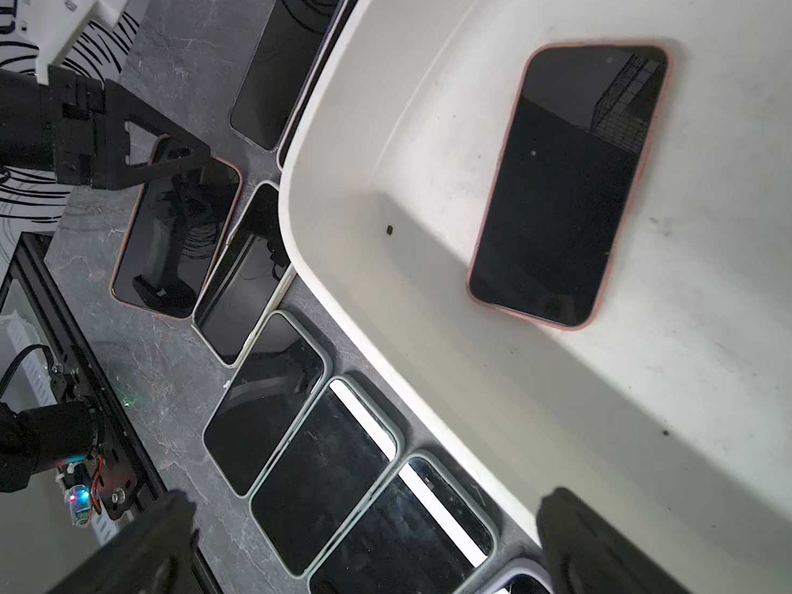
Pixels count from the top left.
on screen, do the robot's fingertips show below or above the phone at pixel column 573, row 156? below
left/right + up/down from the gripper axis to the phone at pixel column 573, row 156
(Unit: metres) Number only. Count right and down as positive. (+0.117, -0.065)
